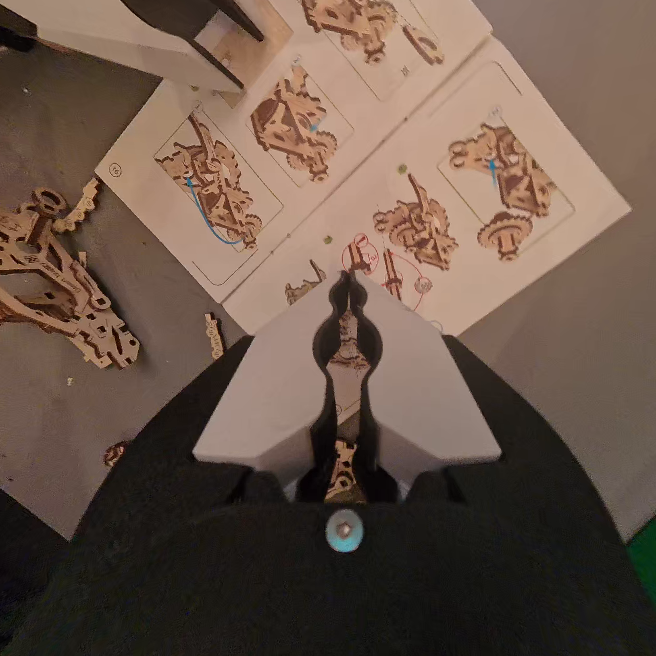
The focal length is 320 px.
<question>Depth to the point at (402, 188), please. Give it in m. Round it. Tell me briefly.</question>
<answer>The point at (402, 188) appears at a camera distance of 0.13 m.</answer>
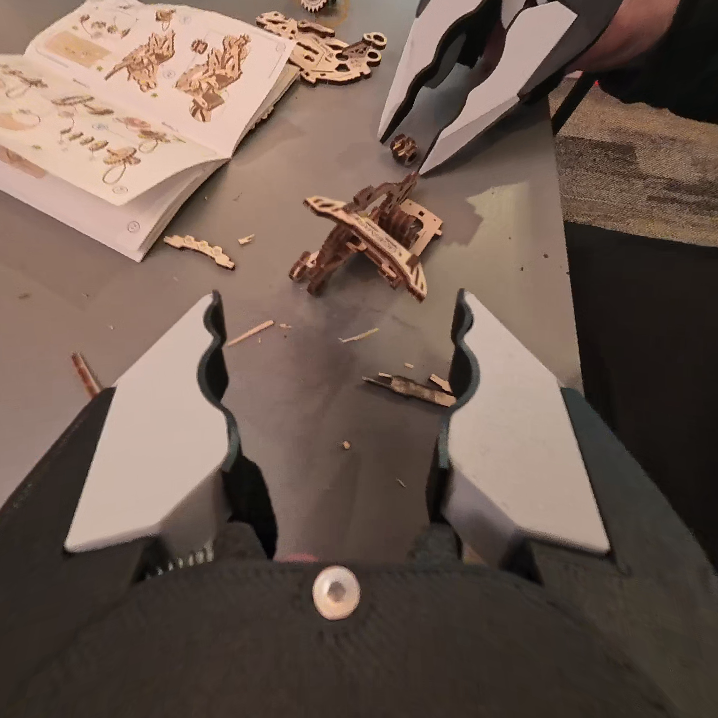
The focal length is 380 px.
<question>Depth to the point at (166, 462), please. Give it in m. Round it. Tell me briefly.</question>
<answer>The point at (166, 462) appears at a camera distance of 0.07 m.</answer>
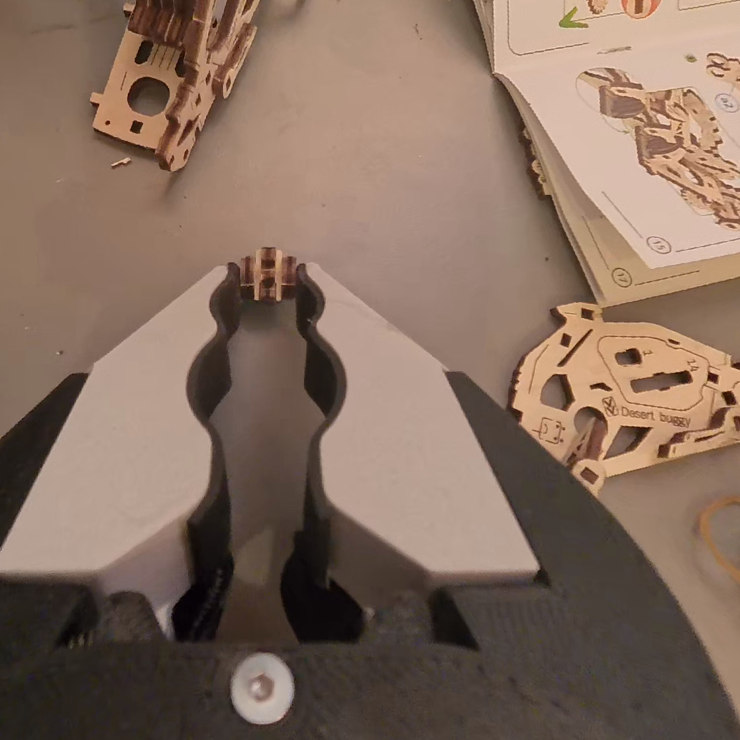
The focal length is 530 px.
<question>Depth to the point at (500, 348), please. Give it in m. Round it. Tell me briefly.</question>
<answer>The point at (500, 348) appears at a camera distance of 0.17 m.</answer>
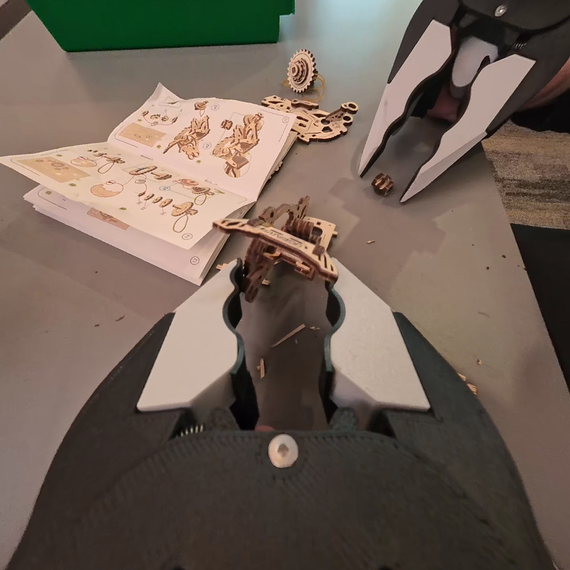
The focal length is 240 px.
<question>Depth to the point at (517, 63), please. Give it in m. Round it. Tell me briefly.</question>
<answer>The point at (517, 63) appears at a camera distance of 0.15 m.</answer>
